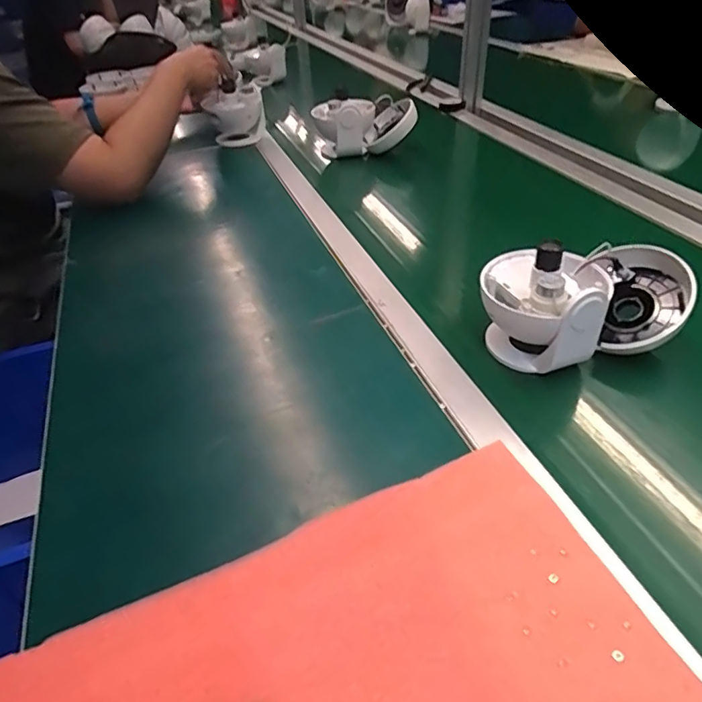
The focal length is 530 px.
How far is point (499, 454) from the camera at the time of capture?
430mm

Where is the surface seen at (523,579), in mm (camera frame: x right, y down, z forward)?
(114, 150, 350)

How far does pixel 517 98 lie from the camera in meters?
1.657

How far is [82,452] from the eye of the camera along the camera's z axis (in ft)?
1.528

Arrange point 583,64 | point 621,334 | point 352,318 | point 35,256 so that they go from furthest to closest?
point 583,64 > point 35,256 > point 352,318 > point 621,334

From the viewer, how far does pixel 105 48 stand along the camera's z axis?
69.60 inches

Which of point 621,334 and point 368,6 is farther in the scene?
point 368,6

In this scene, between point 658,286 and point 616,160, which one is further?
point 616,160

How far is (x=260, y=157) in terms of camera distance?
1062mm

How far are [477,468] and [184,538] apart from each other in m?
0.246

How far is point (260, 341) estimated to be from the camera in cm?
60.4

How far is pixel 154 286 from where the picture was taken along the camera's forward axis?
0.717 metres

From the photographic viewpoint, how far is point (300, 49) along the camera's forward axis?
2.057 metres

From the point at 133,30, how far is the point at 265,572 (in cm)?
201.7

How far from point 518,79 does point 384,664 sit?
1.734 meters

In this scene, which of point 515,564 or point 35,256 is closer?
point 515,564

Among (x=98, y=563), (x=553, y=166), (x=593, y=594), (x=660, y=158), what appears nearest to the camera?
(x=593, y=594)

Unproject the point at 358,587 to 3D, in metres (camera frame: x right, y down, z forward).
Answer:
(0.005, 0.157, 0.353)

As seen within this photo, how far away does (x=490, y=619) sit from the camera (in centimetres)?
33.3

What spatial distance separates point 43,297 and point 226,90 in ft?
1.713

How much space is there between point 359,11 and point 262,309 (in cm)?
245.2

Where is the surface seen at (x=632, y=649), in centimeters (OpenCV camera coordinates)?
(16.6, 17.5, 31.3)

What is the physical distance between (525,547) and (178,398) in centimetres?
35.9
